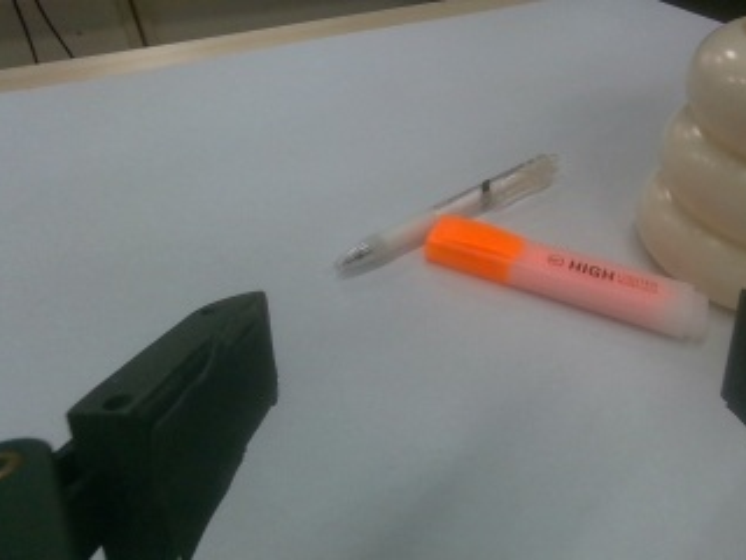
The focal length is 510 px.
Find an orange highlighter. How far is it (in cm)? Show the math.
Pixel: (653, 302)
Opposite edges: (430, 235), (707, 318)
Size in pixels = sqrt((707 - 430)**2 + (318 - 235)**2) = 289 px
Physical size ~ 12.1 cm
Depth = focal length * physical size / size in pixels = 510 * 12.1 / 289 = 21.4 cm
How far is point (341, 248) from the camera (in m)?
0.235
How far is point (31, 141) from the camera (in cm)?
27.6
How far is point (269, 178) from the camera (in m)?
0.269
